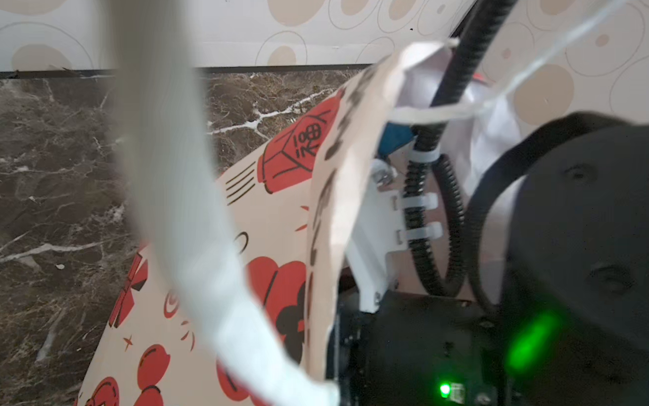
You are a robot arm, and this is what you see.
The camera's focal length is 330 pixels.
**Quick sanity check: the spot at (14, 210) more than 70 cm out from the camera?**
No

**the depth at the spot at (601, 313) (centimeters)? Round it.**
About 6 cm

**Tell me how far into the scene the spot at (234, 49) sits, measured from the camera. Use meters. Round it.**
About 0.53 m

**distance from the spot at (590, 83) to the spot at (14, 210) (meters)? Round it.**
About 0.86 m

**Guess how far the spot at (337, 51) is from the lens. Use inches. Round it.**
About 25 in

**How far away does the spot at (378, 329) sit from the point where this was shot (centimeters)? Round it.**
About 14 cm

